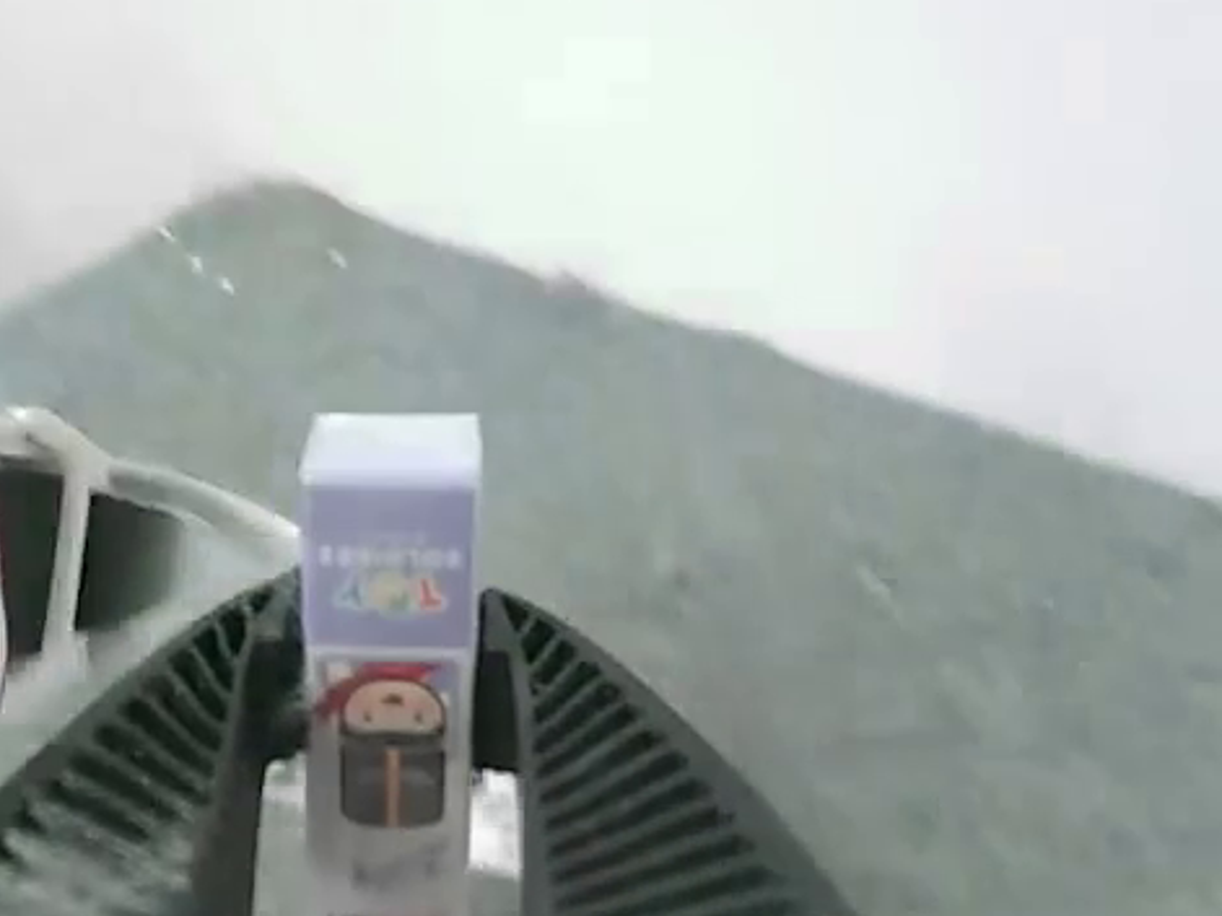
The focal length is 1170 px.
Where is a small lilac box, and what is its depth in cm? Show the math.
Location: (390, 528)
Opposite edges: (307, 703), (470, 703)
Apparent size = 470 - 307 = 163 px
Real size ≈ 1.7 cm
Depth = focal length · real size / apparent size = 1170 · 1.7 / 163 = 12.2 cm
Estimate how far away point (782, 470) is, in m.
0.485
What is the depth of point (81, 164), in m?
0.953
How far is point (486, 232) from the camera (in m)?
0.680
